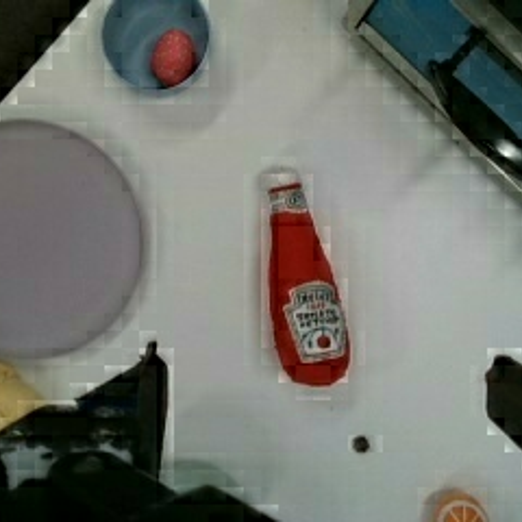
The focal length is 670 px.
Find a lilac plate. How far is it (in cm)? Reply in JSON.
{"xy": [25, 220], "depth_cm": 63.1}
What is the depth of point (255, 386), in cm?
63.6
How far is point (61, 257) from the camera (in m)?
0.632
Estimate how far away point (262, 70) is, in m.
0.648
